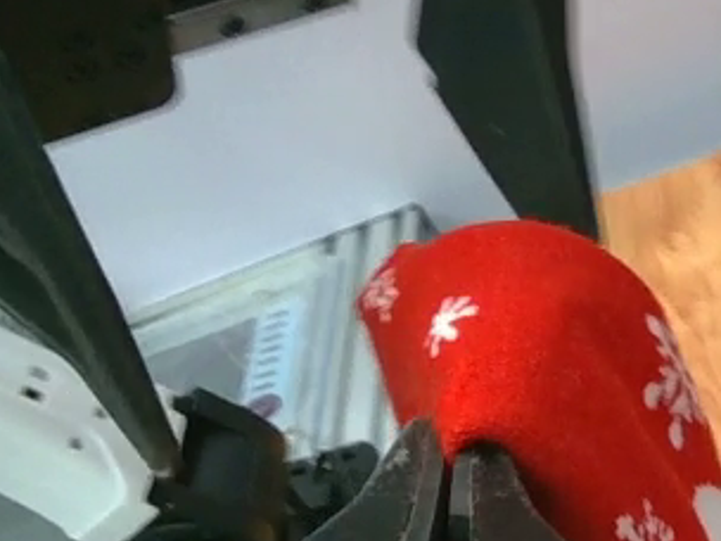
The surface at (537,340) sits 5.5 inches from the camera.
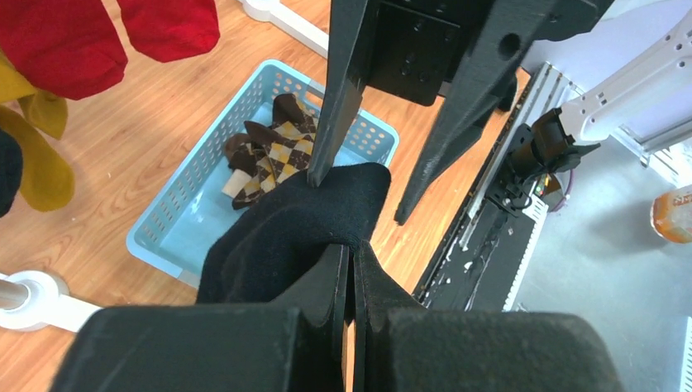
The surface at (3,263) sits 15.1 inches from the camera.
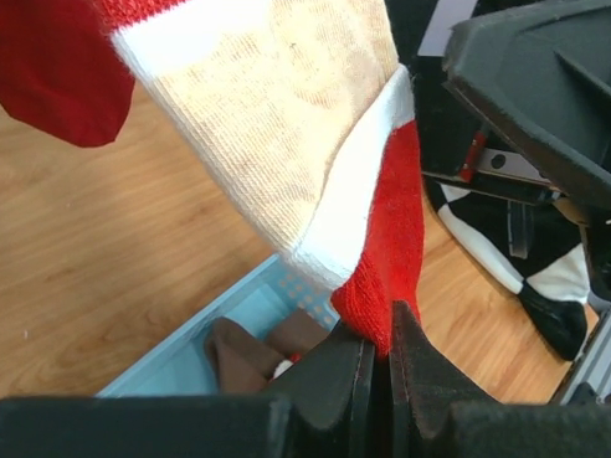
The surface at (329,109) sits 4.2 inches from the camera.
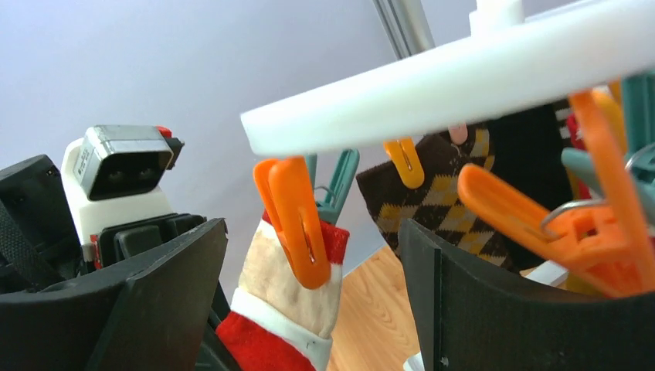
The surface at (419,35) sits 23.8 inches from the camera.
